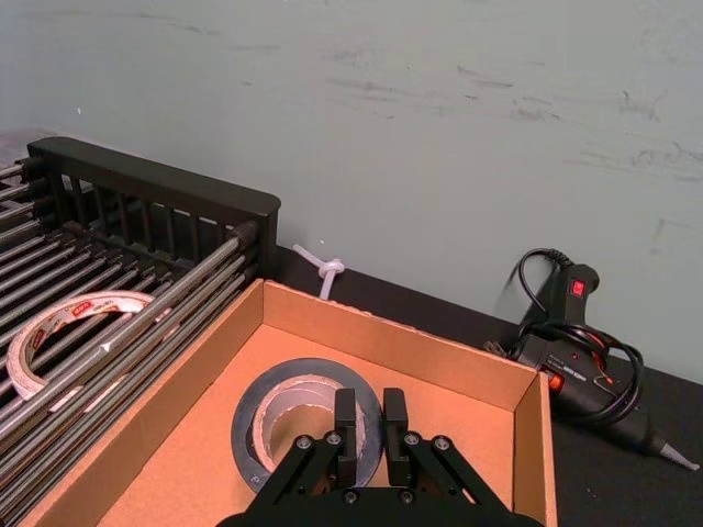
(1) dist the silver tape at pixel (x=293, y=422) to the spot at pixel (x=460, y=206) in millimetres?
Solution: 206
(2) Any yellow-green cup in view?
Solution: No
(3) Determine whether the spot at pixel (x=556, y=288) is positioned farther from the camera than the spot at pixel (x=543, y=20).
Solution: Yes
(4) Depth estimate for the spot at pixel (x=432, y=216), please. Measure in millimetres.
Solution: 359
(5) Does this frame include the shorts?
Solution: No
